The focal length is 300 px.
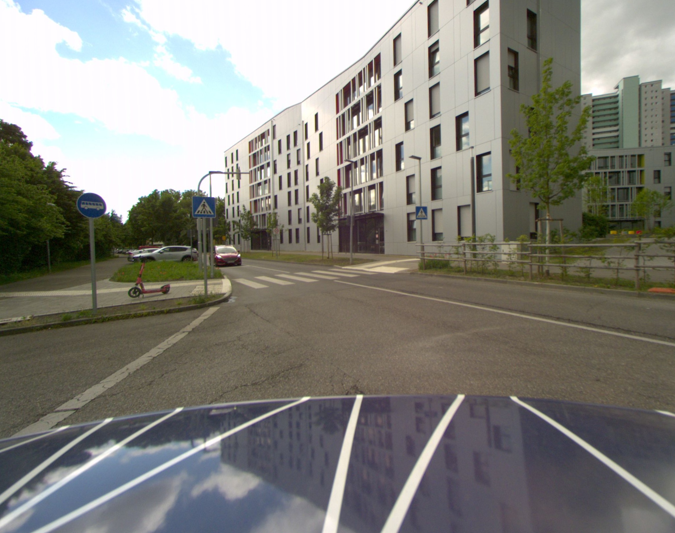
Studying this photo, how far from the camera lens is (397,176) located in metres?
23.1

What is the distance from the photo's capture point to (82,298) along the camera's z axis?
1061cm

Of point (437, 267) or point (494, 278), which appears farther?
point (437, 267)

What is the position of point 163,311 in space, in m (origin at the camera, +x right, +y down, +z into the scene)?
(-4.48, 1.15, 8.32)

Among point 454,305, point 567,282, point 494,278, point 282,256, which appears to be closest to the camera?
point 454,305

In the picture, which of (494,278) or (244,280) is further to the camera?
(244,280)

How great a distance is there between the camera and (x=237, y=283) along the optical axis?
13547mm

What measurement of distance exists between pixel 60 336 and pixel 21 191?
13610 millimetres

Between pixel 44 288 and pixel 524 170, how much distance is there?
1874cm

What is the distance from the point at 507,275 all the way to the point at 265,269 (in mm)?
14794

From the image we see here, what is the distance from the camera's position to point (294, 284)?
12145 millimetres

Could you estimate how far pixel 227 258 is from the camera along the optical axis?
76.1 feet

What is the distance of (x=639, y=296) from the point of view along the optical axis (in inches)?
259

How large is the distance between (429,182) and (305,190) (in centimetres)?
2421

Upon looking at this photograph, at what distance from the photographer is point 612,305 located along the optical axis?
20.6 feet

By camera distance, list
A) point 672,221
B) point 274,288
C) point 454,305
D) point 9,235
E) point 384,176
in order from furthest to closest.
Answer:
1. point 672,221
2. point 384,176
3. point 9,235
4. point 274,288
5. point 454,305

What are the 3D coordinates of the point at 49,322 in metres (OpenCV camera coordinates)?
(-6.79, 1.28, 7.82)

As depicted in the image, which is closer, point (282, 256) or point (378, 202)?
point (378, 202)

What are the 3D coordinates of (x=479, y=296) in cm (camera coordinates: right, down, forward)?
(395, 81, 805)

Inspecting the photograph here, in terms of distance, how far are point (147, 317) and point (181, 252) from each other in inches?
778

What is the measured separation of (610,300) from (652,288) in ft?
3.29

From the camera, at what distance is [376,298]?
27.7 ft

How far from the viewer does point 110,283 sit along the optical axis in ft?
47.1
